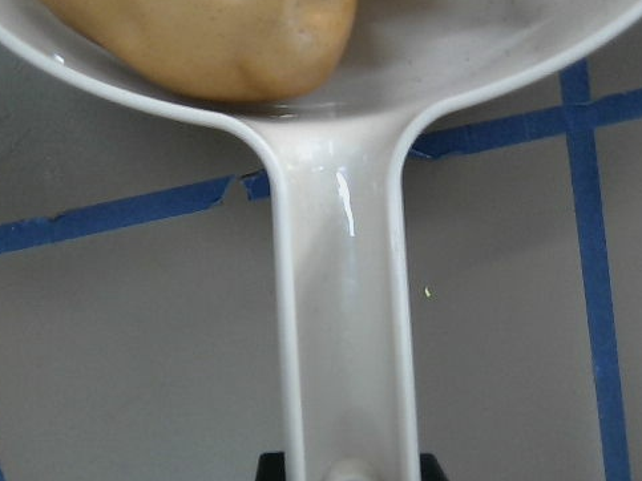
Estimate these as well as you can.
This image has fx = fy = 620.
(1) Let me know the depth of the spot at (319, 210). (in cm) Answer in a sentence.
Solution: Measured from the camera, the spot at (319, 210) is 14.9 cm away.
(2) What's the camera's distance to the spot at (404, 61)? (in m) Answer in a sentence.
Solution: From the viewpoint of this photo, the spot at (404, 61) is 0.190 m away.
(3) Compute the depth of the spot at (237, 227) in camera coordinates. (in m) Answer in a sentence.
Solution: The depth of the spot at (237, 227) is 0.218 m.
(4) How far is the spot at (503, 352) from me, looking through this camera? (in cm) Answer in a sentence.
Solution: From the lens, the spot at (503, 352) is about 23.0 cm away.
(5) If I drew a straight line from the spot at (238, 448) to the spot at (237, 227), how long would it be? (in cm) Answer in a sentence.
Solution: In the real scene, the spot at (238, 448) and the spot at (237, 227) are separated by 8.3 cm, point to point.
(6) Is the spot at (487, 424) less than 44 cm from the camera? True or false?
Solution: true
